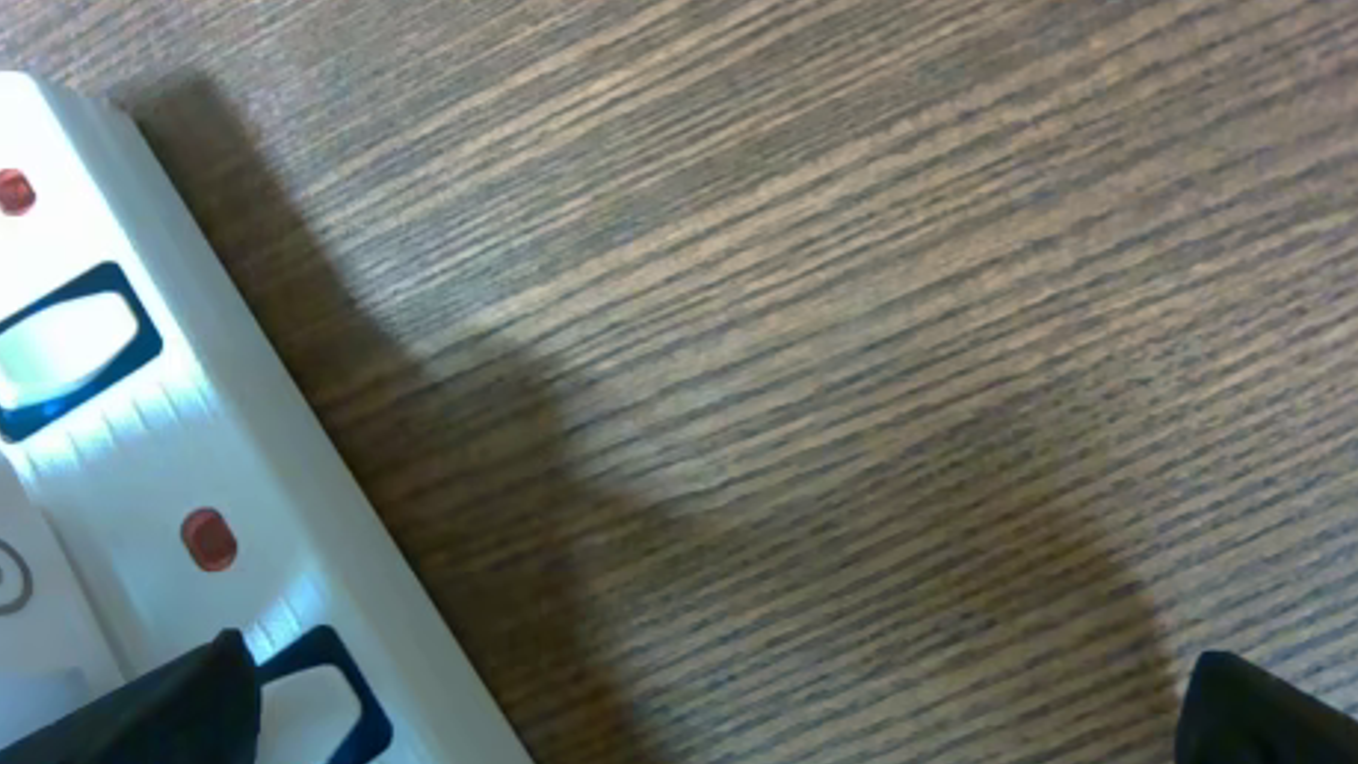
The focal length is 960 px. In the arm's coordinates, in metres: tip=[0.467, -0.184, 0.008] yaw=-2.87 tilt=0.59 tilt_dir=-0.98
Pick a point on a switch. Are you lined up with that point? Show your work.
Switch: at (48, 356)
Spot straight below the gripper: (750, 661)
Offset right in the picture ≈ -0.082 m
Offset up in the picture ≈ 0.034 m
Picture right, in the arm's axes = (cos(yaw), sin(yaw)) = (cos(-2.87), sin(-2.87)) = (-0.963, -0.268)
Picture up, in the arm's axes = (-sin(yaw), cos(yaw)) = (0.268, -0.963)
Move = offset right * picture right + offset up * picture up = -0.082 * (-0.963, -0.268) + 0.034 * (0.268, -0.963) = (0.088, -0.011) m
New position = tip + move = (0.467, -0.184) + (0.088, -0.011) = (0.555, -0.195) m
Length of the move = sqrt(0.088^2 + (-0.011)^2) = 0.089 m
Lined up (within 0.02 m)? 0.089 >= 0.02, so no
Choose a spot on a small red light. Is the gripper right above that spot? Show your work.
Small red light: at (13, 196)
Spot straight below the gripper: (750, 661)
Offset right in the picture ≈ -0.092 m
Offset up in the picture ≈ 0.056 m
Picture right, in the arm's axes = (cos(yaw), sin(yaw)) = (cos(-2.87), sin(-2.87)) = (-0.963, -0.268)
Picture up, in the arm's axes = (-sin(yaw), cos(yaw)) = (0.268, -0.963)
Move = offset right * picture right + offset up * picture up = -0.092 * (-0.963, -0.268) + 0.056 * (0.268, -0.963) = (0.104, -0.029) m
New position = tip + move = (0.467, -0.184) + (0.104, -0.029) = (0.571, -0.213) m
Length of the move = sqrt(0.104^2 + (-0.029)^2) = 0.108 m
Lined up (within 0.02 m)? 0.108 >= 0.02, so no
